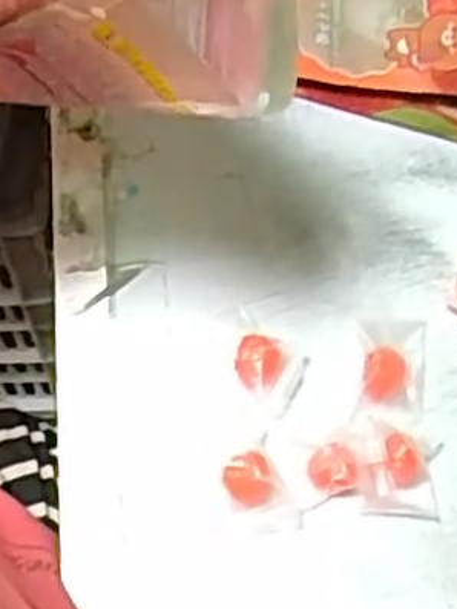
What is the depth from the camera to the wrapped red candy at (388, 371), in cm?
45.3
